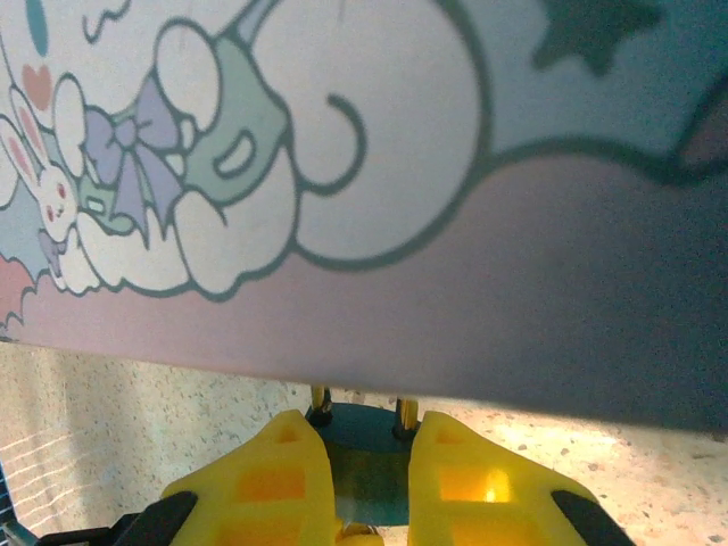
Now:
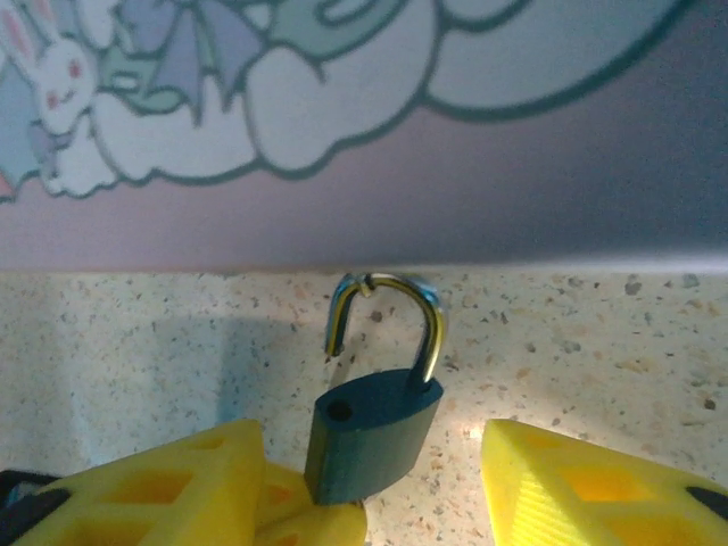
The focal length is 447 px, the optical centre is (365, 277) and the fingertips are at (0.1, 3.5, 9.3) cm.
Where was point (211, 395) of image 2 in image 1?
[248, 419]
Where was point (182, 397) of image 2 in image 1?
[225, 422]
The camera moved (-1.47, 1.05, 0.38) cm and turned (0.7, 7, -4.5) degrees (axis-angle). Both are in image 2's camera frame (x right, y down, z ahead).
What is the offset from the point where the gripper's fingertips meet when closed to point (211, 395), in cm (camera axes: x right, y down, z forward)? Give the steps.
In image 1: (248, 419)
Lens distortion: small
With the camera's turn undone = (248, 419) rotated by (-0.7, -7, 4.5) degrees = (175, 419)
Parallax in x = 175 − 211 = -36 px
Pixels from centre = 175 − 365 = -190 px
Depth = (focal length × move right − pixels from centre × move ahead) ÷ parallax = (447 × (-1.47) − (-190) × 0.38) ÷ (-36) = (-657.09 − (-72.2)) ÷ (-36) = -584.89 ÷ (-36) = 16.2 cm
Right of the camera = (x − centre x) × depth ÷ focal length = (211 − 365) × 16.2 ÷ 447 = -5.6 cm
Down from the camera = (y − centre y) × depth ÷ focal length = (395 − 277) × 16.2 ÷ 447 = 4.3 cm
From the fingertips = (right, down, depth) − fingertips = (-5.6, 4.3, 16.2) − (0.1, 3.5, 9.3) = (-5.7, 0.8, 6.9) cm
If I closed now, would that point be between the fingertips? no
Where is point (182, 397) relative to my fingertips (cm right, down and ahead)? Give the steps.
In image 1: (225, 422)
Lens distortion: small
With the camera's turn undone = (225, 422) rotated by (-0.7, -7, 4.5) degrees = (150, 421)
Parallax in x = 150 − 182 = -32 px
Pixels from centre = 150 − 365 = -215 px
Depth = (focal length × move right − pixels from centre × move ahead) ÷ parallax = (447 × (-1.47) − (-215) × 0.38) ÷ (-32) = (-657.09 − (-81.7)) ÷ (-32) = -575.39 ÷ (-32) = 18.0 cm
Right of the camera = (x − centre x) × depth ÷ focal length = (182 − 365) × 18.0 ÷ 447 = -7.4 cm
Down from the camera = (y − centre y) × depth ÷ focal length = (397 − 277) × 18.0 ÷ 447 = 4.8 cm
From the fingertips = (right, down, depth) − fingertips = (-7.4, 4.8, 18.0) − (0.1, 3.5, 9.3) = (-7.5, 1.3, 8.7) cm
If I closed now, would that point be between the fingertips? no
